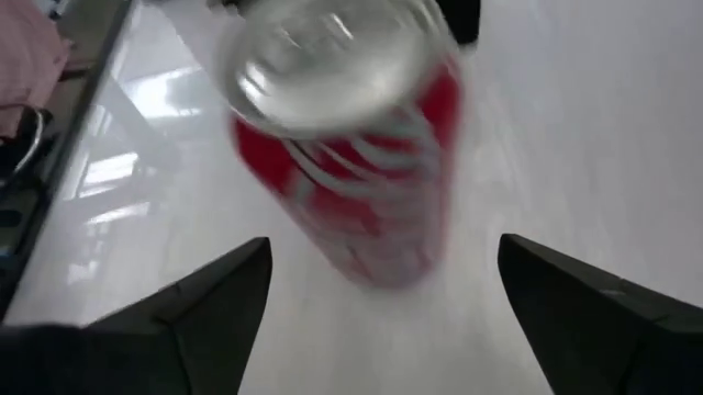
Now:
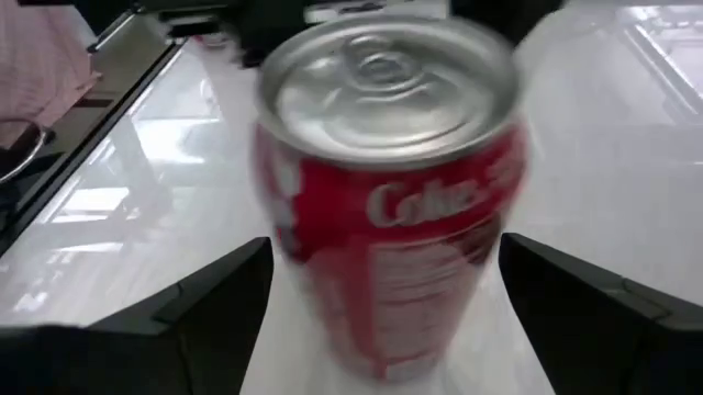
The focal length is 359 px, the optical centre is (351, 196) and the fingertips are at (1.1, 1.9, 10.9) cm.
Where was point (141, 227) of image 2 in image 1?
[159, 187]
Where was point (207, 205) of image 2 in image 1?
[213, 156]
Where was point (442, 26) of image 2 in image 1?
out of view
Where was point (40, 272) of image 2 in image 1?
[83, 245]
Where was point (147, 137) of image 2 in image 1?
[139, 98]
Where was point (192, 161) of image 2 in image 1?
[188, 114]
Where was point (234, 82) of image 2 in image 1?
[203, 26]
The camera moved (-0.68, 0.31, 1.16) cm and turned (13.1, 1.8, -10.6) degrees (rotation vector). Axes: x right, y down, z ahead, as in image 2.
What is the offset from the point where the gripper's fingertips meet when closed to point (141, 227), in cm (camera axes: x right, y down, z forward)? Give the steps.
Match in image 1: (159, 187)
Lens distortion: small
Corrected for the turn = (159, 187) rotated by (-13.1, -1.8, 10.6) degrees = (140, 233)
Parallax in y = 233 - 227 = 6 px, too small to triangulate
Estimated depth ≈ 21.5 cm
Right of the camera ≈ -12.8 cm
Down from the camera ≈ 1.9 cm
From the fingertips = (right, down, depth) - fingertips = (-12.8, 1.9, 21.5) - (1.1, 1.9, 10.9) = (-13.9, 0.0, 10.6) cm
If I closed now, would that point be between the fingertips? no
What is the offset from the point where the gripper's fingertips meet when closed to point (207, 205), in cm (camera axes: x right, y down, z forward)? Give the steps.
Match in image 1: (213, 156)
Lens distortion: small
Corrected for the turn = (213, 156) rotated by (-13.1, -1.8, 10.6) degrees = (203, 212)
Parallax in y = 212 - 205 = 7 px, too small to triangulate
Estimated depth ≈ 22.3 cm
Right of the camera ≈ -9.1 cm
Down from the camera ≈ 0.5 cm
From the fingertips = (right, down, depth) - fingertips = (-9.1, 0.5, 22.3) - (1.1, 1.9, 10.9) = (-10.2, -1.4, 11.4) cm
If I closed now, would that point be between the fingertips? no
